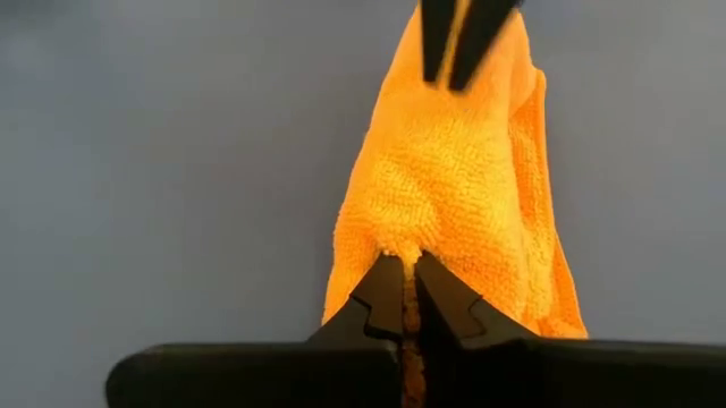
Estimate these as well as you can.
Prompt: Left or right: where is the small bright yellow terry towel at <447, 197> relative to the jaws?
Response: Right

